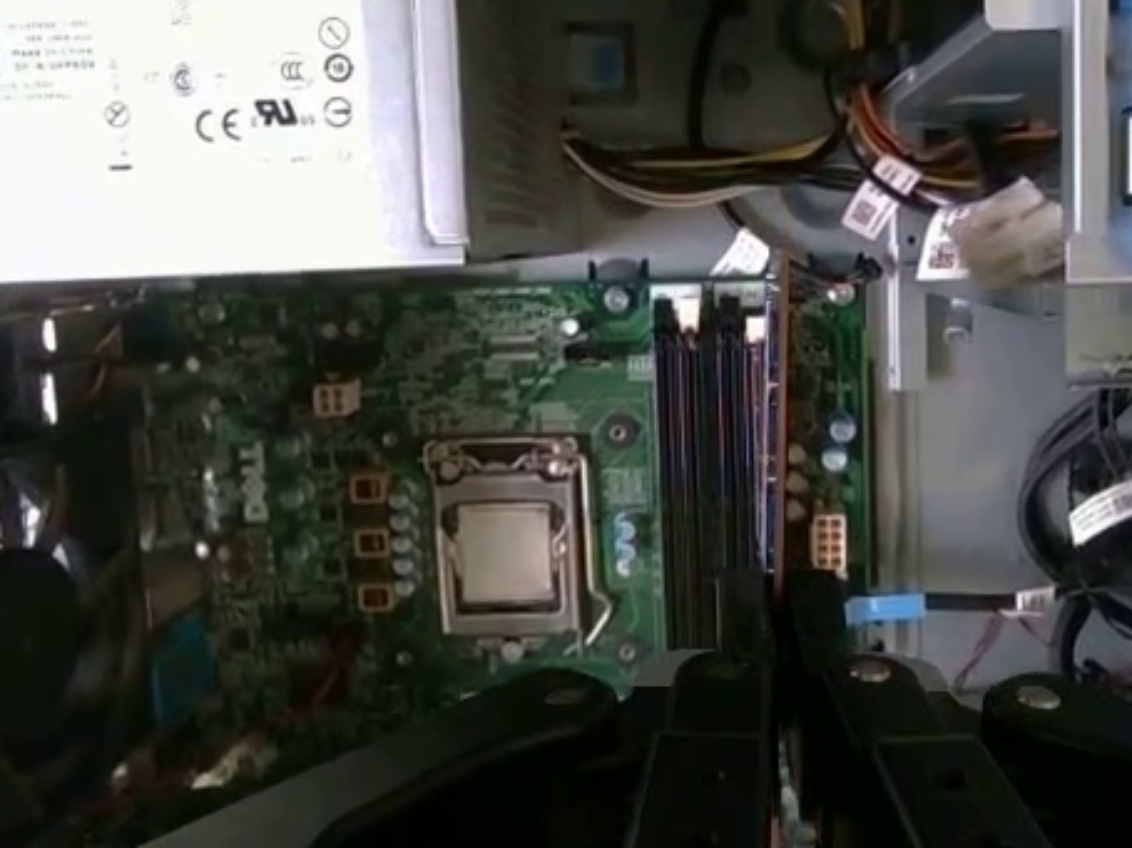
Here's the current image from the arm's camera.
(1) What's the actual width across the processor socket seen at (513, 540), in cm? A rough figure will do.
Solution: 5
